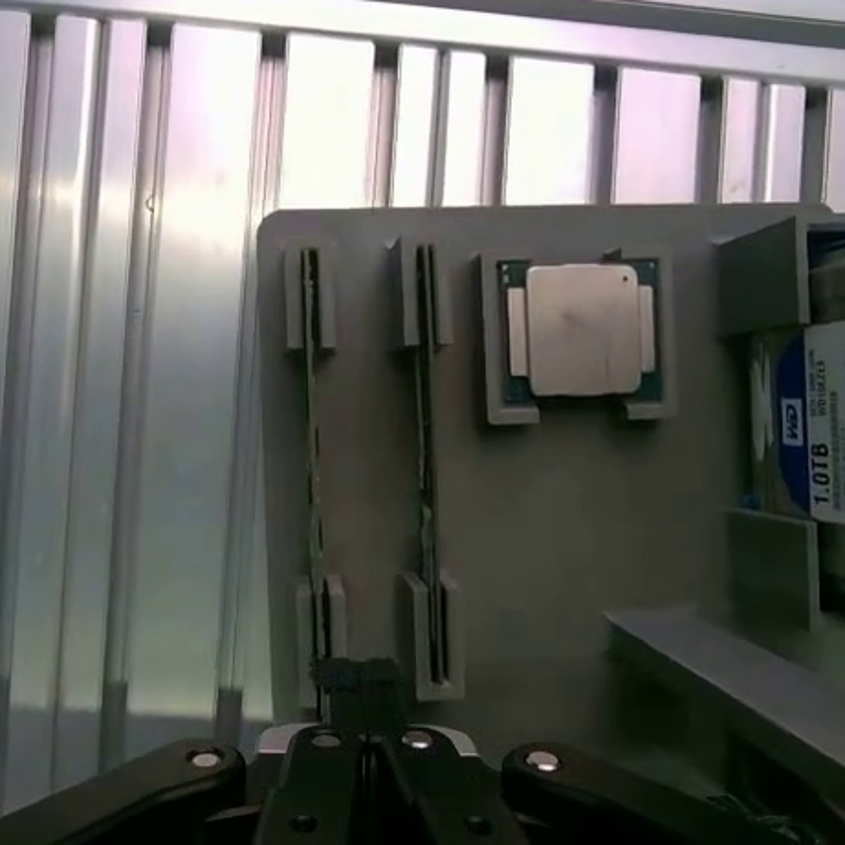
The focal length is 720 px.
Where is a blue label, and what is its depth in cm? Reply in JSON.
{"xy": [790, 413], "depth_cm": 22.6}
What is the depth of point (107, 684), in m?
0.25
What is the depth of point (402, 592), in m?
0.24
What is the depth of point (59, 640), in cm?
24.5
